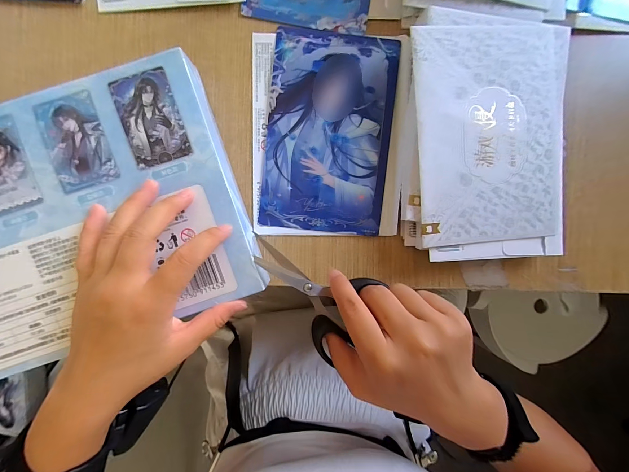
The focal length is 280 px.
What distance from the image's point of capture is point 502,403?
21.3 cm

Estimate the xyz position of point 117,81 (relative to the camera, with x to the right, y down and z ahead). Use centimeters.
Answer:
(-14.3, -11.2, 20.1)

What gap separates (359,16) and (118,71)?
0.660ft

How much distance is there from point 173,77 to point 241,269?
15.0 centimetres

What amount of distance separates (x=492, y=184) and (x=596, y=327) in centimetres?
62.9

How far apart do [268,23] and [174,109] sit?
0.119m

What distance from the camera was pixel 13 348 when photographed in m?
0.210

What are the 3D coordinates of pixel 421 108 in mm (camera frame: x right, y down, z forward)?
(85, -102, 221)

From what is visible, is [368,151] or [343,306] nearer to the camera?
[343,306]

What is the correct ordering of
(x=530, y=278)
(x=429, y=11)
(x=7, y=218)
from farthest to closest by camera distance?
(x=530, y=278) → (x=429, y=11) → (x=7, y=218)

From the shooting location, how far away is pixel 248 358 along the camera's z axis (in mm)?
395

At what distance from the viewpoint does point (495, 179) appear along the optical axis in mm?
232

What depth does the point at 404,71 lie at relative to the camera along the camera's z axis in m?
0.245

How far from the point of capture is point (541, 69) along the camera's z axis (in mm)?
234

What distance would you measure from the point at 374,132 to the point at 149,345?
23.8 cm

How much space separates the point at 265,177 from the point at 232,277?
0.093 metres

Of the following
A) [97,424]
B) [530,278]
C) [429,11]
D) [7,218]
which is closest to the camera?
[97,424]

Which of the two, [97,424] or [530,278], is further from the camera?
[530,278]

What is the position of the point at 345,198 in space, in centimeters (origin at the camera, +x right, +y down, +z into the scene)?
(2.8, -3.3, 24.9)

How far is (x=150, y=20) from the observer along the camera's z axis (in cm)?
24.0

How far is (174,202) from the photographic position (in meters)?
0.191

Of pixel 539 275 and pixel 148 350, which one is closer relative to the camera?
pixel 148 350

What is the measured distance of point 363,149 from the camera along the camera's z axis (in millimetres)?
247
